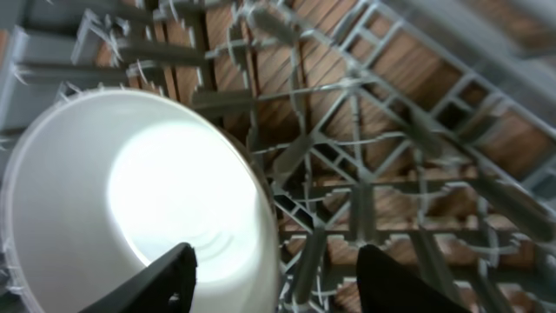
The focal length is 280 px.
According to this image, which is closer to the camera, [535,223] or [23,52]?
[535,223]

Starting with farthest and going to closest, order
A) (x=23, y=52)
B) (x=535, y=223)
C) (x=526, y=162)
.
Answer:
(x=23, y=52) → (x=526, y=162) → (x=535, y=223)

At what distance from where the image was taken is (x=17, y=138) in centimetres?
24.5

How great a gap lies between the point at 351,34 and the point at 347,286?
0.195m

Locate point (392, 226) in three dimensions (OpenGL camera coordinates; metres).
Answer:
(0.088, -0.054, -0.212)

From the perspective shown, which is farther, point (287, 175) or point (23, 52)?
point (23, 52)

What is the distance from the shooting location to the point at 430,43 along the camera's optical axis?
0.172 m

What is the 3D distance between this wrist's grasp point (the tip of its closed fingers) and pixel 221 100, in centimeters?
11.3

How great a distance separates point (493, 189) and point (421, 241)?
5.3 centimetres

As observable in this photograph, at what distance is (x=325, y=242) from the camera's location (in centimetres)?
20.5

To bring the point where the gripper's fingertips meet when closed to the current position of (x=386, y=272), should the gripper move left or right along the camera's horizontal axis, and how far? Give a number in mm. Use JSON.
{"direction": "right", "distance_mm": 29}

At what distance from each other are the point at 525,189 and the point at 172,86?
0.268 m

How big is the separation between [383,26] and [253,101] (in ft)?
0.328

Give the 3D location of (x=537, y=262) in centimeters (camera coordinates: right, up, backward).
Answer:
(17.4, -7.1, -18.6)

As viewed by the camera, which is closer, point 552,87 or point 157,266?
point 157,266

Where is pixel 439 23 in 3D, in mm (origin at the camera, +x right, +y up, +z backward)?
(79, 64, -136)

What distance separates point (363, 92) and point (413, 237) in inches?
4.18

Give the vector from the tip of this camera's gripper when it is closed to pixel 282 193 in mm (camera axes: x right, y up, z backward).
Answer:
(6, 6, -122)

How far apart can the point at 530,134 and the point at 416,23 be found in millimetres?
100

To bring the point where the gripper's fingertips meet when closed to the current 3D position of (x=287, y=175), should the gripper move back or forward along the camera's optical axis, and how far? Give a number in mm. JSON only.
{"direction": "forward", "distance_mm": 40}

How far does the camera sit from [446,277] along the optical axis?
0.157 metres

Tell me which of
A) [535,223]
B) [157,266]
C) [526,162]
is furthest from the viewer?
[526,162]

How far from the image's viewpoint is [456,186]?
0.623 feet

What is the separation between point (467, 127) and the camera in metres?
0.174

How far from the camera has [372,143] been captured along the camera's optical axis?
196 millimetres

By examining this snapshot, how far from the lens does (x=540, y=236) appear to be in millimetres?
112

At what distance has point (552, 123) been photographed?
15.7cm
